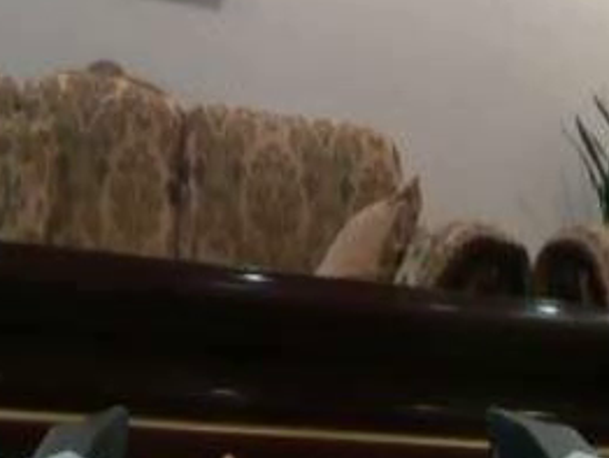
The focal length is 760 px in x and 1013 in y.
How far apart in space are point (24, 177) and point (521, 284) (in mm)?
1411

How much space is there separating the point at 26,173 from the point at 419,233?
1.143m

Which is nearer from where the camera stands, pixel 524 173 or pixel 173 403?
pixel 173 403

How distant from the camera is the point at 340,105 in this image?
9.452 feet

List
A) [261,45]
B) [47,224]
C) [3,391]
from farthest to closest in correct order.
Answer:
1. [261,45]
2. [47,224]
3. [3,391]

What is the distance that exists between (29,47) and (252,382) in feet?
7.213

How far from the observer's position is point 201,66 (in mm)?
2747

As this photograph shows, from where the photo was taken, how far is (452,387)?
0.718m

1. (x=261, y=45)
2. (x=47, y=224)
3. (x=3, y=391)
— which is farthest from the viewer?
(x=261, y=45)

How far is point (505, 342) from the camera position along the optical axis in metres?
0.718

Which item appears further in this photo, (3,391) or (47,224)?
(47,224)

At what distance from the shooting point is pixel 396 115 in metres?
2.938

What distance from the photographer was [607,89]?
10.462ft

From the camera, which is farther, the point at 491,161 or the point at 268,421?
the point at 491,161

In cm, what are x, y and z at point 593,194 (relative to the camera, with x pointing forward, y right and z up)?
(315.2, 118.7, 11.3)

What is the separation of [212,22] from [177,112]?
0.405m

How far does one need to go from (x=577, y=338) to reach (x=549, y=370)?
1.38 inches

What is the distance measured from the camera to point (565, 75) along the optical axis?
314.1 cm

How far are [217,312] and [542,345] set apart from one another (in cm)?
31.0

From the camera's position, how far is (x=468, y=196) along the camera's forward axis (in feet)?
9.863

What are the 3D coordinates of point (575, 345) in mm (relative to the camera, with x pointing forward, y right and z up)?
(735, 257, -82)

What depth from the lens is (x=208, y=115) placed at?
249.0 centimetres

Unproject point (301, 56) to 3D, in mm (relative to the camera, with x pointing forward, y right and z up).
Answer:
(2850, -18, 495)
